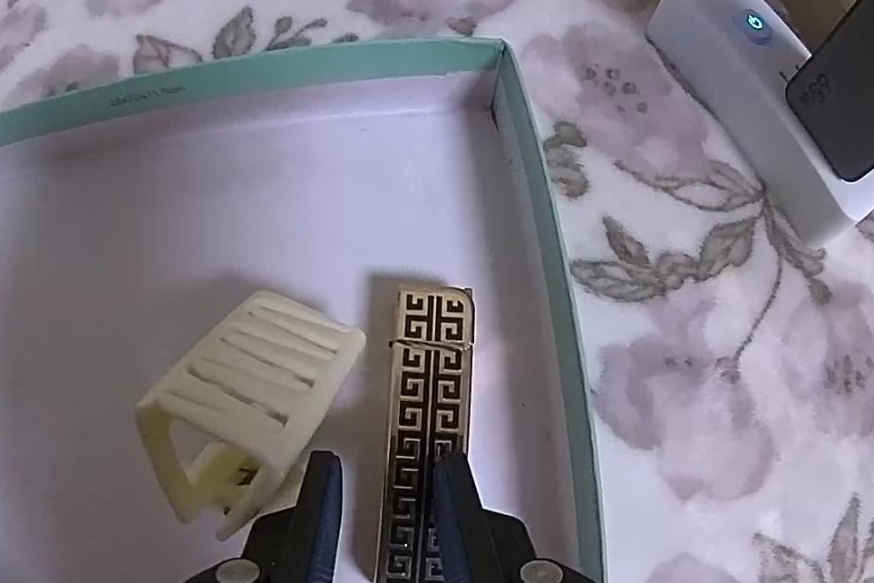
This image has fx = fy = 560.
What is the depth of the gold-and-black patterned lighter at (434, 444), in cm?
13.1
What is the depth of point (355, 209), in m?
0.166
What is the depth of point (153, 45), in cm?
19.1
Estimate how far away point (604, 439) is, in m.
0.148
